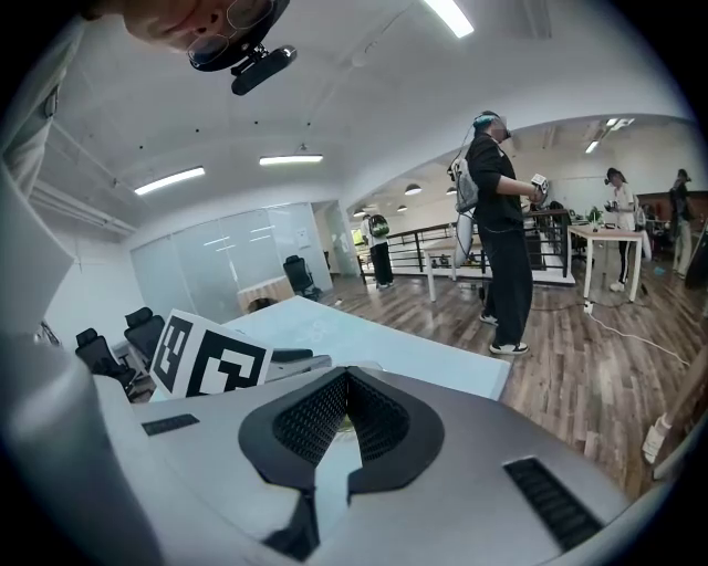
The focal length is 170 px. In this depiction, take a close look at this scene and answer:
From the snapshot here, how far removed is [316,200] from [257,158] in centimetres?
168.0

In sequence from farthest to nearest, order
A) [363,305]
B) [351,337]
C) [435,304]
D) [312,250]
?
[312,250] > [363,305] > [435,304] > [351,337]

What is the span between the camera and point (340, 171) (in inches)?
159.23

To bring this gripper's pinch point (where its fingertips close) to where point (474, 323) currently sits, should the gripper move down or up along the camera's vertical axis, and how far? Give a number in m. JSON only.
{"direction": "down", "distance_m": 0.349}

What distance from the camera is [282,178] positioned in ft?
10.911

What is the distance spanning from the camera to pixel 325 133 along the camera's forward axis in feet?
9.022

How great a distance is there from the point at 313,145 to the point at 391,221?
14.964ft

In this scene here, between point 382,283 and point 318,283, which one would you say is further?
point 318,283

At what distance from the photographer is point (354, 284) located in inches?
155.51

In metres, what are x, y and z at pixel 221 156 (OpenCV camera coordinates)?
(-2.527, -2.465, 2.314)

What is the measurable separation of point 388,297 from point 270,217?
297.4cm

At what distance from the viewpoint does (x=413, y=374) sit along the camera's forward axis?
0.979 ft

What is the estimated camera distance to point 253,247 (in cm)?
318.6

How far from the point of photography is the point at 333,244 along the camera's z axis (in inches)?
196.96

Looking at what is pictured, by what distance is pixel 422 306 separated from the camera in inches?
80.50

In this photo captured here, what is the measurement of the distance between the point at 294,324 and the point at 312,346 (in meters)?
0.241

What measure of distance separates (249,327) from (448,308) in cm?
196.3

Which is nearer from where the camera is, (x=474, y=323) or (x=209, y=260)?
(x=474, y=323)

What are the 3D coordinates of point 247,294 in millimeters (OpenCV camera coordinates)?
(-1672, 199, 2445)

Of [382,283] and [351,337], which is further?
[382,283]

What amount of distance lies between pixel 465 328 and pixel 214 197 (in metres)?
4.616

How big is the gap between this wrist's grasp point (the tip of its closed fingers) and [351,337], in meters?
0.417

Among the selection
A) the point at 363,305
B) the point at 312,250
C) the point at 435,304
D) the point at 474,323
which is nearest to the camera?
the point at 474,323

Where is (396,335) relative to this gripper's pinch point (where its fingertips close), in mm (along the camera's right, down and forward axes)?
(134, 96, 341)

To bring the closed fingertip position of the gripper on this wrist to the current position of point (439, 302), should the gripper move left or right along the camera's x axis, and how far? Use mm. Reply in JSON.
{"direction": "right", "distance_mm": 1157}

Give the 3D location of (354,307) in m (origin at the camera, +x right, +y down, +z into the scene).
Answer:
(0.052, 0.402, 2.596)

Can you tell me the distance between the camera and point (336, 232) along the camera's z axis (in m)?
4.655
